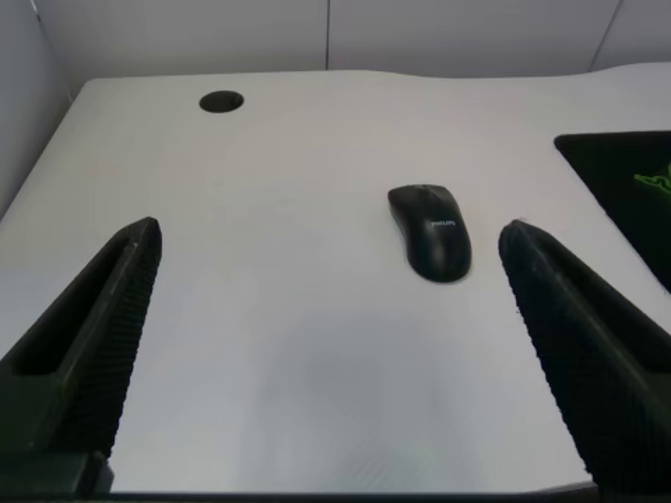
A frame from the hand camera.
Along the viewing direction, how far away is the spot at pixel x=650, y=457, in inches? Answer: Roughly 3.0in.
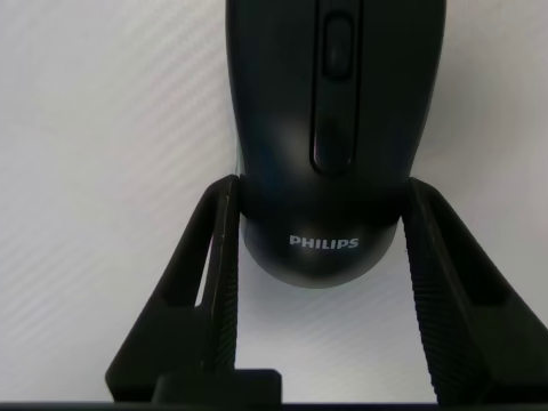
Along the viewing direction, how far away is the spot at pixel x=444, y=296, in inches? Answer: Roughly 3.2in.
